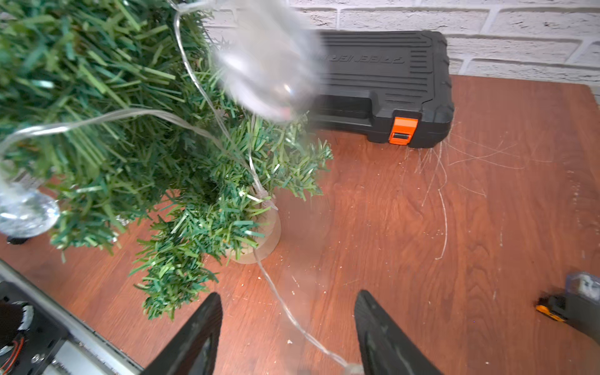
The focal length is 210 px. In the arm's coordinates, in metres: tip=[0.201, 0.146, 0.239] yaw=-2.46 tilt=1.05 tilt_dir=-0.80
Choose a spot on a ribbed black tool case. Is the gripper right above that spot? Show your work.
Ribbed black tool case: pixel (386, 98)
Going straight down, the gripper lands at: (315, 324)
Offset right in the image ≈ 0.146 m
Offset up in the image ≈ 0.317 m
Image right, in the arm's axes = (cos(yaw), sin(yaw)) = (cos(-2.46), sin(-2.46)) = (-0.777, -0.630)
Image up, in the arm's axes = (-sin(yaw), cos(yaw)) = (0.630, -0.777)
Move = offset right × image right + offset up × image up = 0.146 × (-0.777, -0.630) + 0.317 × (0.630, -0.777) = (0.086, -0.338) m
Target = tip + move = (0.201, 0.146) + (0.086, -0.338) = (0.287, -0.192) m
Length of the move = √(0.086² + (-0.338)²) = 0.349 m
Lined up (within 0.02 m)? 0.349 ≥ 0.02, so no
